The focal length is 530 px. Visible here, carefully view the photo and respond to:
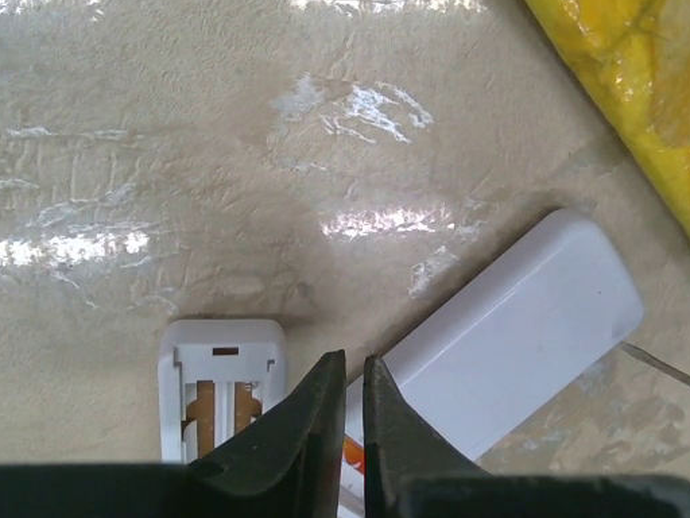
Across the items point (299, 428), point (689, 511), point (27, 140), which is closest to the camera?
point (689, 511)

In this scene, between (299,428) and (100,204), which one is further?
(100,204)

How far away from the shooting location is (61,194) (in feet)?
0.464

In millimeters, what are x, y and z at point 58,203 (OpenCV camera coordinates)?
(-74, -14, 142)

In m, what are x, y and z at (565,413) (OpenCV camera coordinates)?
(0.091, 0.064, 0.208)

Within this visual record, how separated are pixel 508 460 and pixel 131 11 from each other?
203 mm

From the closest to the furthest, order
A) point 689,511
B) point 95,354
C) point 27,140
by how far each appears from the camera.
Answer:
point 689,511 < point 27,140 < point 95,354

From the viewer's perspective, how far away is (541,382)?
0.575 ft

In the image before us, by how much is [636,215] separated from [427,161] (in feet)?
0.269

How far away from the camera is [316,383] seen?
0.117 m

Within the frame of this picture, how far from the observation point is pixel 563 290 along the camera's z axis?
163 millimetres

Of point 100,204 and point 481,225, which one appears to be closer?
point 100,204

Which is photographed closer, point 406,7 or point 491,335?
point 406,7

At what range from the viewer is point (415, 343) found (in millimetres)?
168

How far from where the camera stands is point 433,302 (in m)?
0.175

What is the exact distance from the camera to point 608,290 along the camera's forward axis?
16.7cm

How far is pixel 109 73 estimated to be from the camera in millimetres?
133

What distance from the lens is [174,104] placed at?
13.8cm

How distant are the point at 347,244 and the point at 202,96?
57 mm

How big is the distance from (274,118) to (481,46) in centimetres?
6.1

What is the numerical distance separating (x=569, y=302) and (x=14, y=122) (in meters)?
0.163

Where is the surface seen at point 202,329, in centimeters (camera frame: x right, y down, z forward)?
(-4.0, 2.0, 15.2)

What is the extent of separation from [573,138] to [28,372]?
0.588ft
